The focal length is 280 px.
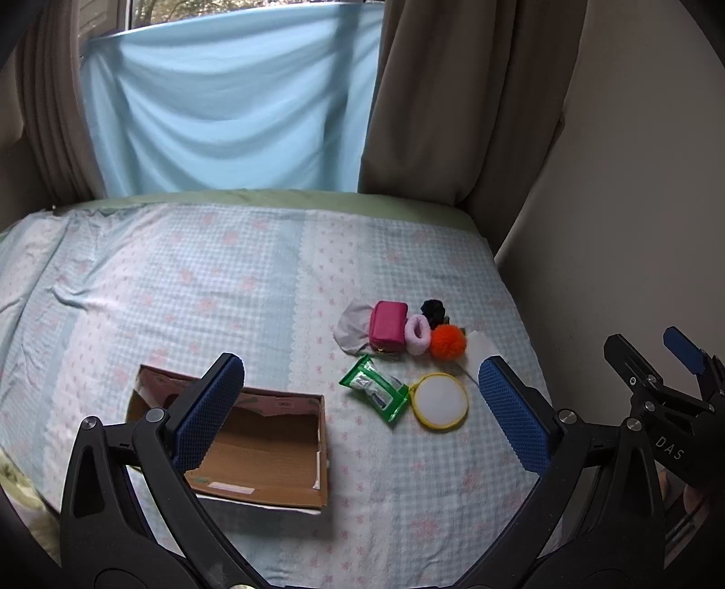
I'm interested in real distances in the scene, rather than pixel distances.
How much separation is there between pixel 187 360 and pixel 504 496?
65.3 centimetres

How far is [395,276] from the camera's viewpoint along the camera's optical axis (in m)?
0.66

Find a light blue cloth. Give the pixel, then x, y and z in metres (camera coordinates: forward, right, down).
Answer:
(226, 104), at (0.770, -0.491, -0.618)

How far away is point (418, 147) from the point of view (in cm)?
75.2

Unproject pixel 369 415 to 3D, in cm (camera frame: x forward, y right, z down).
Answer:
(44.7, 1.0, 24.2)

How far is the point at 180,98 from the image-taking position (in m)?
0.70

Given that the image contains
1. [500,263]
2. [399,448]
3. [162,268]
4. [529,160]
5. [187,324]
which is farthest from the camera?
[500,263]

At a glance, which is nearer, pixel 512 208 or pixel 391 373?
pixel 391 373

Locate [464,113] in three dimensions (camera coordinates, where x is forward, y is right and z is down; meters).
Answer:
(0.634, 0.276, -0.450)

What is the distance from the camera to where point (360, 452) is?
1.313 feet

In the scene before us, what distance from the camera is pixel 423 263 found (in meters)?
0.70

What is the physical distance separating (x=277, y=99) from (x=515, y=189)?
2.844 ft

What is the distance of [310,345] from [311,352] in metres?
0.02

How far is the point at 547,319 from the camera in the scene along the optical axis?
0.70 meters

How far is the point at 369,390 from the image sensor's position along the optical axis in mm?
446

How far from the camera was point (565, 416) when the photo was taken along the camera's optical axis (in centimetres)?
6.3

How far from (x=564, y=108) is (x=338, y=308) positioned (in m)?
0.88

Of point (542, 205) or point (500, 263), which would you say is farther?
point (500, 263)
